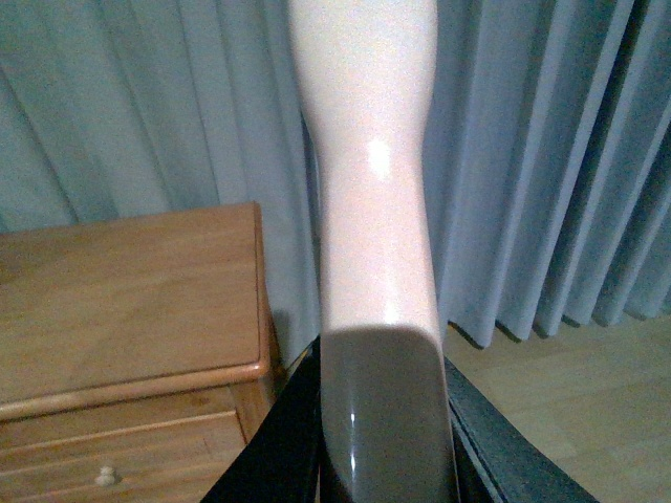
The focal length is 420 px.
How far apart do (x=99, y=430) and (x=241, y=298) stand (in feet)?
0.796

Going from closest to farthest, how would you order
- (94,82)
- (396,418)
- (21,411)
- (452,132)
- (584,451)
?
(396,418) → (21,411) → (94,82) → (452,132) → (584,451)

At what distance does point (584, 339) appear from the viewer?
4.040ft

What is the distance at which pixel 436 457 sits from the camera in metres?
0.069

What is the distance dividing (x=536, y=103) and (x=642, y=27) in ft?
0.607

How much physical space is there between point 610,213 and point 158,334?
963 mm

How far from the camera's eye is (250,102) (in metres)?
0.708

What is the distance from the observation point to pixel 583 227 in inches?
36.15

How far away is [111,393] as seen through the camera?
1.559 ft

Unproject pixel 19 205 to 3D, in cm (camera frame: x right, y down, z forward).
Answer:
(-55.2, -8.9, 72.3)

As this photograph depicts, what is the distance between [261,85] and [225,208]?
24.7cm

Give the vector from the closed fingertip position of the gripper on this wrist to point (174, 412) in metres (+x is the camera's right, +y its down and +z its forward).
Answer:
(-0.213, 0.177, 0.430)

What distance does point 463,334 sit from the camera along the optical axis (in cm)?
125.4

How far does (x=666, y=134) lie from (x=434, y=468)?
3.465 ft

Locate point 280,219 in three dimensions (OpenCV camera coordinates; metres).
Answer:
(-0.112, -0.076, 0.859)

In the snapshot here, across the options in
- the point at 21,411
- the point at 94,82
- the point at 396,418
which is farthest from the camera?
the point at 94,82

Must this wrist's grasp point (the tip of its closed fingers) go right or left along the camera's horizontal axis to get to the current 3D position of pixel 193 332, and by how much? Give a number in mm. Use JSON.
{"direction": "left", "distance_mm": 194}

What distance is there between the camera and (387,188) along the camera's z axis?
0.086m

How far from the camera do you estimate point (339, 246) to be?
0.084 metres

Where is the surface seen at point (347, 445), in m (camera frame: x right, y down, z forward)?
(0.002, 0.032, 0.070)

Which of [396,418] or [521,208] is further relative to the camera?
[521,208]

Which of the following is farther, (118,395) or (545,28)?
(545,28)

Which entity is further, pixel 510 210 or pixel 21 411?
pixel 510 210

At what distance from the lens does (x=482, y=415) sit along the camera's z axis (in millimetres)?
72

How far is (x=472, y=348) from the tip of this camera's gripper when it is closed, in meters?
1.206

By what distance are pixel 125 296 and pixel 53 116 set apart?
0.317 meters

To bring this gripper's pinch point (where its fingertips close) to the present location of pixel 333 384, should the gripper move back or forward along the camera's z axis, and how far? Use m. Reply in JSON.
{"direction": "back", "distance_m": 0.026}
